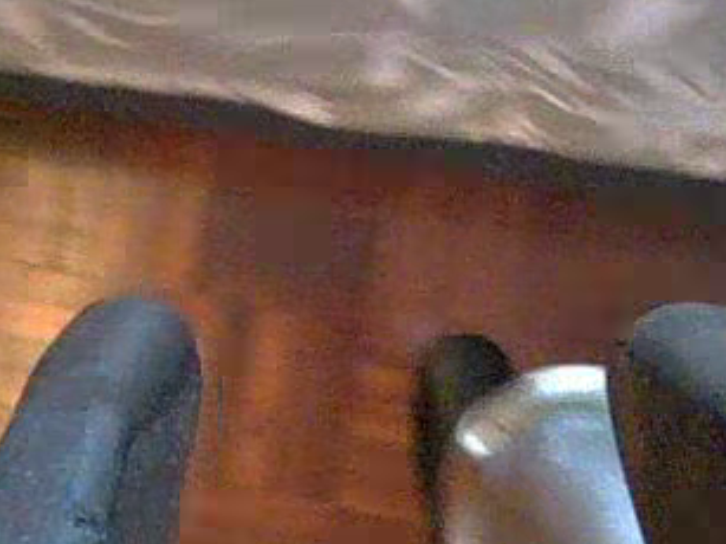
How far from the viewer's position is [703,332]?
0.306ft

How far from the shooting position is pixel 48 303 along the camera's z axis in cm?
66.2

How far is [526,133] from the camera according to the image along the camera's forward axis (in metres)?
0.436

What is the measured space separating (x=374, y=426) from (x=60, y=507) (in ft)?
2.023

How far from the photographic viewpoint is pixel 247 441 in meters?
0.669

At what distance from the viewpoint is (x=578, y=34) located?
34.9cm

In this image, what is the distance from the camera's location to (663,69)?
36.8cm

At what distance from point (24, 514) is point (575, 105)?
36.9 centimetres

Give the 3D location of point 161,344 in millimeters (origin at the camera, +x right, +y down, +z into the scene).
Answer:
(-20, 7, 90)

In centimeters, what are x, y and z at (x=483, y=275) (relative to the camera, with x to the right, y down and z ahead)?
(8.3, 0.3, 67.3)

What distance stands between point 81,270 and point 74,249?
1.6 centimetres

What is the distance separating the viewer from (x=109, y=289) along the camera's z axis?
26.17 inches

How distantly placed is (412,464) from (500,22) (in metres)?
0.400

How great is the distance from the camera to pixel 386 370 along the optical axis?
2.205ft

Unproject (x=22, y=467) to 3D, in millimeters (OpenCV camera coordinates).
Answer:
(-24, 14, 66)

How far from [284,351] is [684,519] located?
590 mm

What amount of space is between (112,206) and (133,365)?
1.971 ft

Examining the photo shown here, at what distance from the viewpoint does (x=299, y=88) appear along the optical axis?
0.420 m
